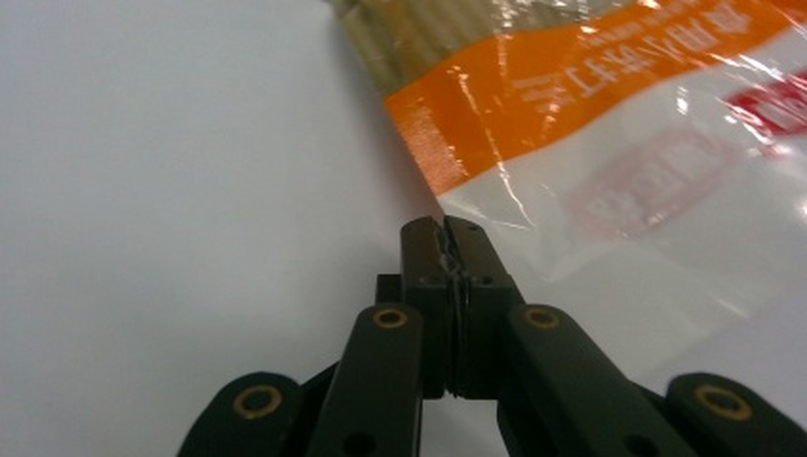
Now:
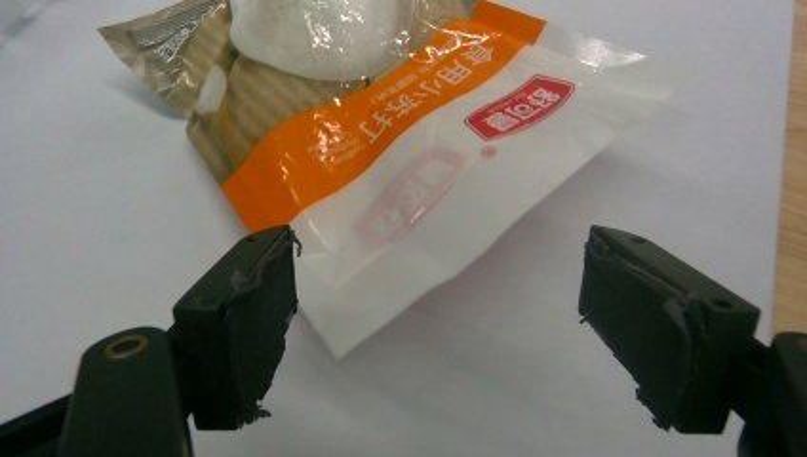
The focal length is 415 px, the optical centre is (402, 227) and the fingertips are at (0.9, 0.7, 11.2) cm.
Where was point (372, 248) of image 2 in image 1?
[593, 238]
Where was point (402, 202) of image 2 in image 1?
[639, 189]
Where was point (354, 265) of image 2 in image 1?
[572, 256]
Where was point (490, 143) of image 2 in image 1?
[771, 141]
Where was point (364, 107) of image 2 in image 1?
[571, 49]
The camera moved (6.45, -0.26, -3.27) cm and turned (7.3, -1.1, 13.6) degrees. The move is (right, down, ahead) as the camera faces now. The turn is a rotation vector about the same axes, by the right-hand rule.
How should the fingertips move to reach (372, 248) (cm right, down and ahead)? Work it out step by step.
Match in image 1: (593, 238)
Lens distortion: small
With the camera's turn undone = (593, 238) rotated by (-7.3, 1.1, -13.6) degrees = (607, 244)
Parallax in x = 607 - 372 = 235 px
Pixels from centre = 607 - 402 = 205 px
Depth = (focal length × move right - pixels from centre × move ahead) / parallax = (415 × 6.45 - 205 × (-3.27)) / 235 = (2676.75 - (-670.35)) / 235 = 3347.1 / 235 = 14.2 cm
Right of the camera = (x - centre x) × depth / focal length = (372 - 402) × 14.2 / 415 = -1.0 cm
Down from the camera = (y - centre y) × depth / focal length = (248 - 227) × 14.2 / 415 = 0.7 cm
Offset = (right, down, depth) - fingertips = (-1.0, 0.7, 14.2) - (0.9, 0.7, 11.2) = (-1.9, 0.0, 3.0) cm
Between the fingers? no
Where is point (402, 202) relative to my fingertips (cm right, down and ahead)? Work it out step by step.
Match in image 1: (639, 189)
Lens distortion: small
With the camera's turn undone = (639, 189) rotated by (-7.3, 1.1, -13.6) degrees = (637, 186)
Parallax in x = 637 - 402 = 235 px
Pixels from centre = 637 - 402 = 235 px
Depth = (focal length × move right - pixels from centre × move ahead) / parallax = (415 × 6.45 - 235 × (-3.27)) / 235 = (2676.75 - (-768.45)) / 235 = 3445.2 / 235 = 14.7 cm
Right of the camera = (x - centre x) × depth / focal length = (402 - 402) × 14.7 / 415 = 0.0 cm
Down from the camera = (y - centre y) × depth / focal length = (202 - 227) × 14.7 / 415 = -0.9 cm
Offset = (right, down, depth) - fingertips = (0.0, -0.9, 14.7) - (0.9, 0.7, 11.2) = (-0.9, -1.6, 3.5) cm
Between the fingers? no
